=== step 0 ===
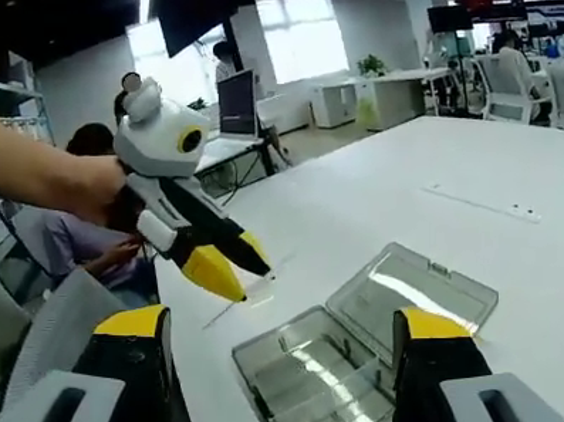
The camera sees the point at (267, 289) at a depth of 0.47 m.
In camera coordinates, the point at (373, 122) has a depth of 3.92 m.
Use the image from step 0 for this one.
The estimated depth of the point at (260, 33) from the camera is 4.21 m.
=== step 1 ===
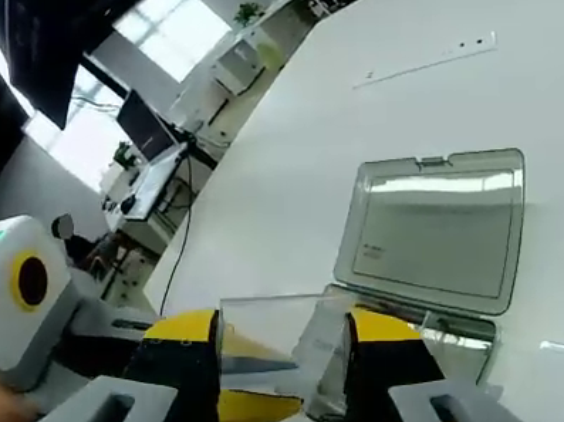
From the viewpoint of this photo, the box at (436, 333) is 0.21 m away.
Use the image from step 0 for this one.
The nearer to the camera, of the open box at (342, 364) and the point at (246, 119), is the open box at (342, 364).
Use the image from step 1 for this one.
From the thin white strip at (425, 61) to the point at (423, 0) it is 0.31 m.
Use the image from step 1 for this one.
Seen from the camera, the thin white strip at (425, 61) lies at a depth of 0.42 m.
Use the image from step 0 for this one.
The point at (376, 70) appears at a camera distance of 4.05 m.
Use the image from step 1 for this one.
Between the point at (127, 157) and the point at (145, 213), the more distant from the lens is the point at (127, 157).
